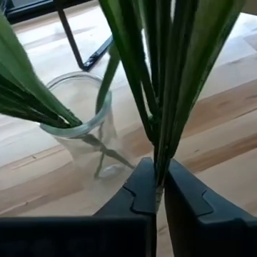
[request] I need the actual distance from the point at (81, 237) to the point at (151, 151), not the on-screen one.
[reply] 9.3 inches
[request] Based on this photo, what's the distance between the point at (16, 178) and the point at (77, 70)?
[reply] 7.0 inches
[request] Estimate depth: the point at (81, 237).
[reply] 1.4 inches
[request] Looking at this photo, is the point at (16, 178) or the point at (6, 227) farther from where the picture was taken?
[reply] The point at (16, 178)
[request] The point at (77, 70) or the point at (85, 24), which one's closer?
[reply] The point at (77, 70)
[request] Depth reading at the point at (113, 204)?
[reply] 2.5 inches
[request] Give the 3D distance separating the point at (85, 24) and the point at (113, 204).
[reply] 16.7 inches
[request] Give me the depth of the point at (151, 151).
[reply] 10.6 inches
